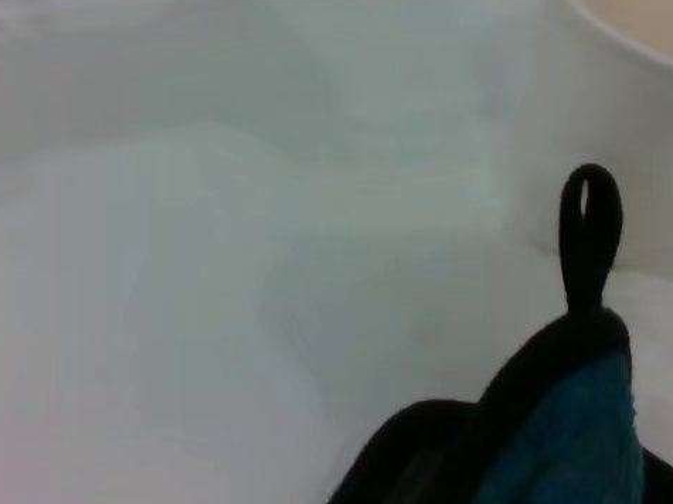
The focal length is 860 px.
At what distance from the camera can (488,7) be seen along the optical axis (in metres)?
0.319

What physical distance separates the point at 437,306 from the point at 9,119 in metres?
0.144

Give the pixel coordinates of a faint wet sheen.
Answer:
[224, 207]

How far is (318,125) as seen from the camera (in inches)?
11.21

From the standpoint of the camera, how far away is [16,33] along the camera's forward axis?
289mm

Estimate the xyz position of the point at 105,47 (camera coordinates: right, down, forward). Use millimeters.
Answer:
(-79, -70, 291)

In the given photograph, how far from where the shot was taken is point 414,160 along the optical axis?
10.97 inches

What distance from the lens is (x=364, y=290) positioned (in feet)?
0.824

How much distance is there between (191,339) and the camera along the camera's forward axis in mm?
237

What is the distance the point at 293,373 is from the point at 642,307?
0.350ft

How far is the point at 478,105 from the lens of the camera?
29.0 cm

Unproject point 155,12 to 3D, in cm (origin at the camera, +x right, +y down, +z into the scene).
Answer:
(-6.5, -8.6, 30.7)

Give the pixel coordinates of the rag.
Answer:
(563,477)

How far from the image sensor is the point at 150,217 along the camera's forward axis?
25.8cm

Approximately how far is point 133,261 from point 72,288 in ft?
0.061

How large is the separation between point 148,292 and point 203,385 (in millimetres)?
33
